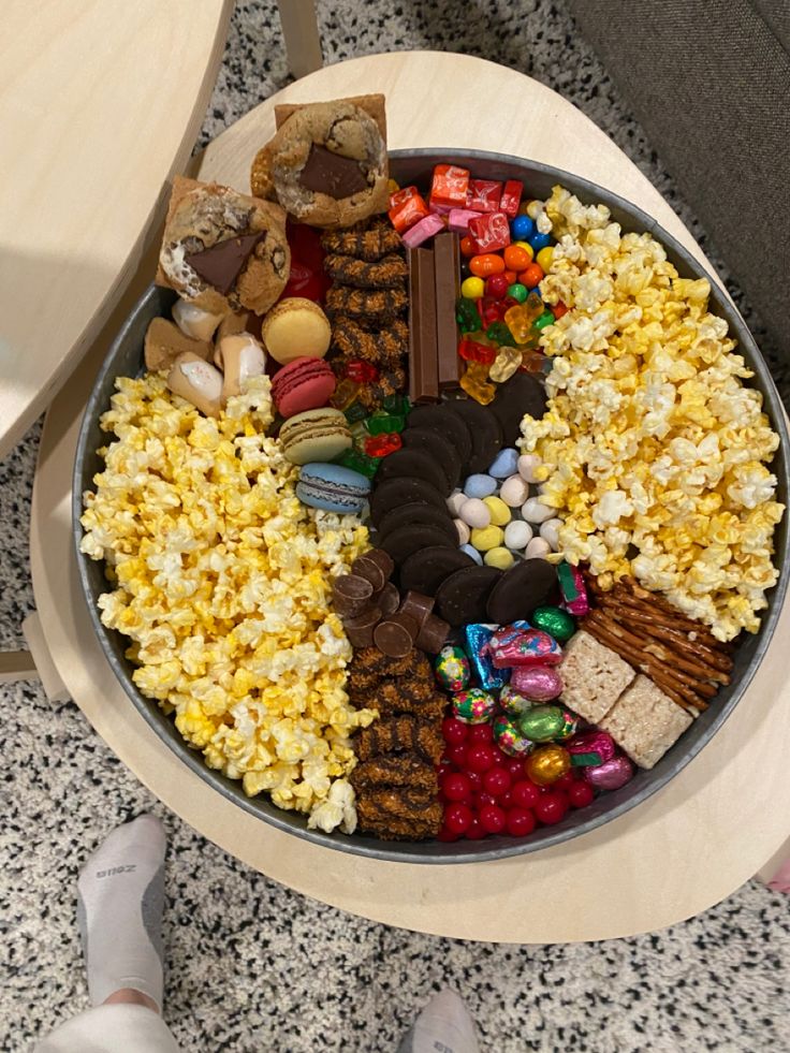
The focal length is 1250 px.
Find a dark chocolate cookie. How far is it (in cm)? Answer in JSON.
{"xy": [418, 520], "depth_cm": 85.6}
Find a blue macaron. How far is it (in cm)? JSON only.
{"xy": [333, 488], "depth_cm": 84.7}
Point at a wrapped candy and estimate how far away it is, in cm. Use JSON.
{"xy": [523, 648], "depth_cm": 83.7}
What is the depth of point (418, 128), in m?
0.892
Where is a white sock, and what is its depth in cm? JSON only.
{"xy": [125, 911], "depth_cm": 109.3}
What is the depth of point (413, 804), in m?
0.819
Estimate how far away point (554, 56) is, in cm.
119.5
